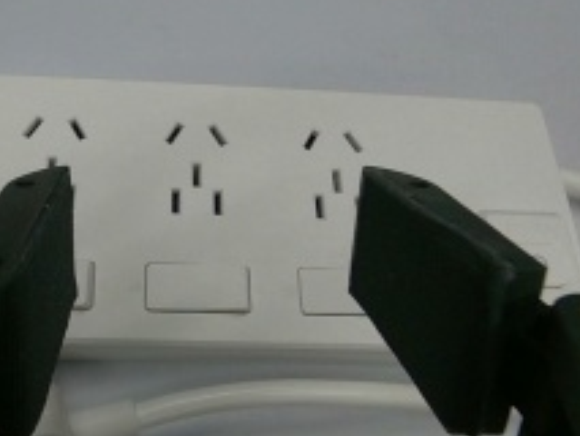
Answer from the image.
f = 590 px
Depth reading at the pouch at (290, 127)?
not in the image
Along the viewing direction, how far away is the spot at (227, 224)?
about 6.9 inches
